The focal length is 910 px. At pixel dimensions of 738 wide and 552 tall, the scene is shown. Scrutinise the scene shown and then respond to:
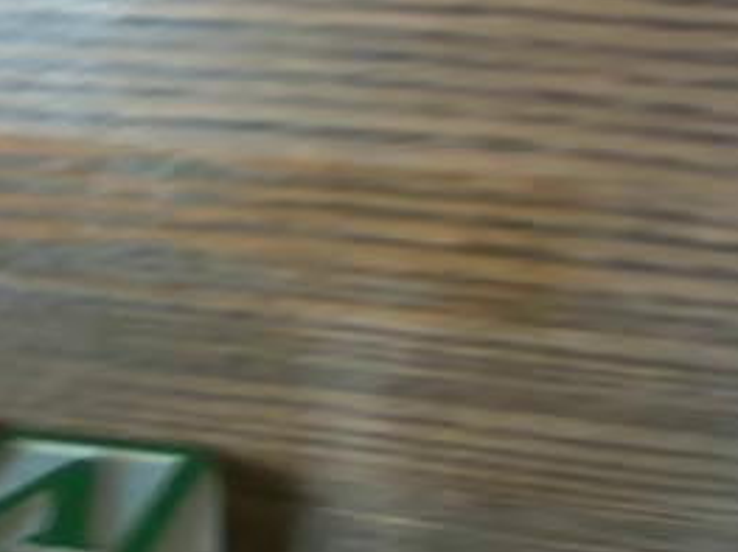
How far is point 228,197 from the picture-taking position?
101 mm

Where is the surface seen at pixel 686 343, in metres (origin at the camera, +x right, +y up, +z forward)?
(0.034, -0.007, 0.098)

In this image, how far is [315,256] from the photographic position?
0.102m

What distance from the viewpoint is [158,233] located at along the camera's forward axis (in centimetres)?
10.4

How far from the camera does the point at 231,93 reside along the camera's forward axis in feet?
0.320

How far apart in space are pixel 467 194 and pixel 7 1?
5.4 cm

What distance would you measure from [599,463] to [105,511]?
0.184 ft

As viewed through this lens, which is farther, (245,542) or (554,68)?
(245,542)

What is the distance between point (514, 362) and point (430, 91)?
0.031 m

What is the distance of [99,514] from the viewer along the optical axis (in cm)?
10.0

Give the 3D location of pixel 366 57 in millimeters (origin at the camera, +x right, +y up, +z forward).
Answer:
(0, 23, 94)

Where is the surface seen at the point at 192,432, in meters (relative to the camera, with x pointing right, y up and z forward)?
(-0.022, -0.019, 0.111)

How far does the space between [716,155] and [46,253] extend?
75mm

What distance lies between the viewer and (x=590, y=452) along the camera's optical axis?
104 mm

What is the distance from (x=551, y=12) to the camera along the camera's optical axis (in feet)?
0.296

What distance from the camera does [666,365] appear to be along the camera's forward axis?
100mm

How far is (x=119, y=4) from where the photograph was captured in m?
0.097

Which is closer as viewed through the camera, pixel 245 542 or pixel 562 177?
pixel 562 177
